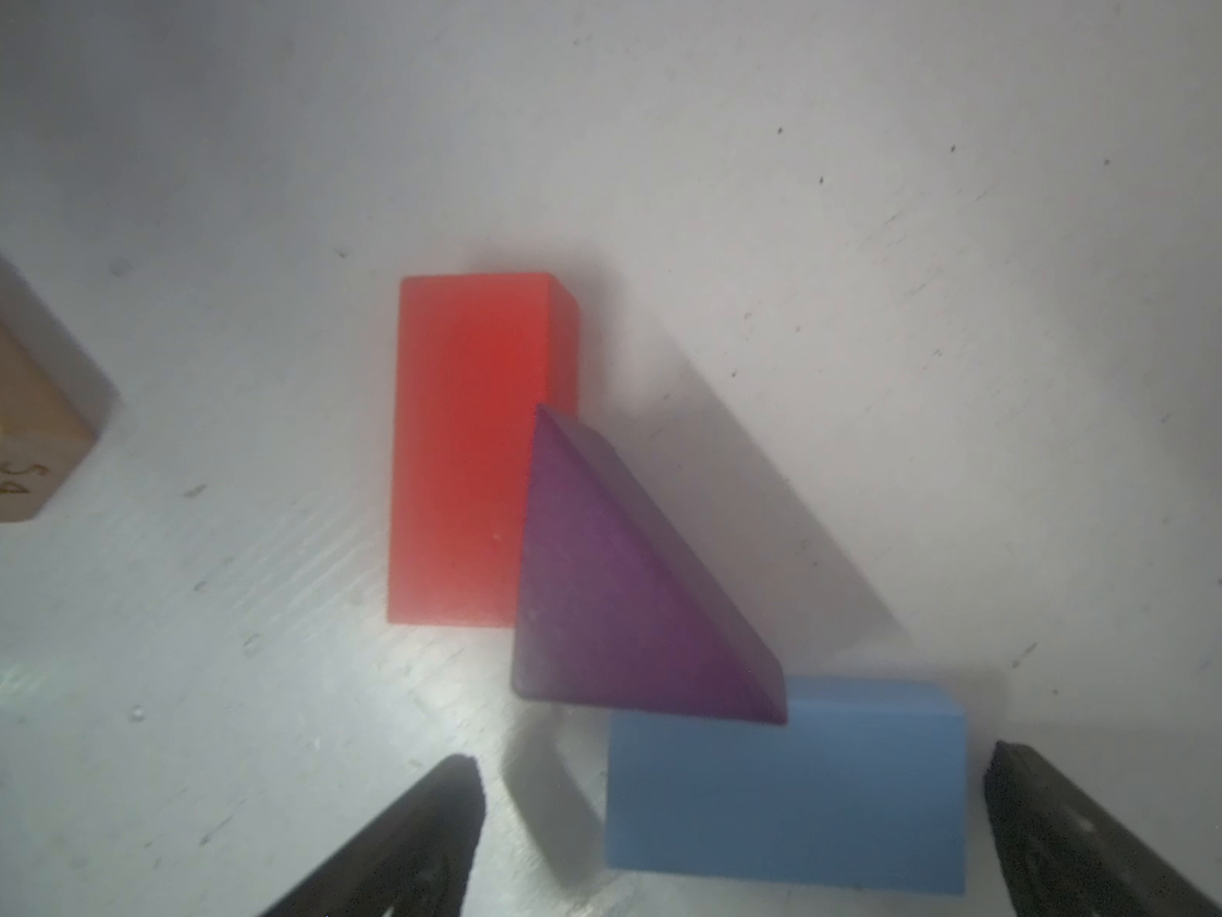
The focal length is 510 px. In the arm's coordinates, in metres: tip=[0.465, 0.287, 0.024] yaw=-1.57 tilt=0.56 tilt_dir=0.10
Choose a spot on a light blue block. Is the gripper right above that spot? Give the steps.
Light blue block: pixel (823, 800)
Where the gripper would land: (700, 763)
Offset right in the picture ≈ 0.019 m
Offset up in the picture ≈ 0.001 m
Picture right, in the arm's axes = (cos(yaw), sin(yaw)) = (cos(-1.57), sin(-1.57)) = (0.001, -1.000)
Picture up, in the arm's axes = (-sin(yaw), cos(yaw)) = (1.000, 0.001)
Move = offset right * picture right + offset up * picture up = 0.019 * (0.001, -1.000) + 0.001 * (1.000, 0.001) = (0.001, -0.019) m
New position = tip + move = (0.465, 0.287) + (0.001, -0.019) = (0.466, 0.268) m
Distance to move = sqrt(0.001^2 + (-0.019)^2) = 0.019 m
Lined up (within 0.02 m)? 0.019 < 0.02, so yes
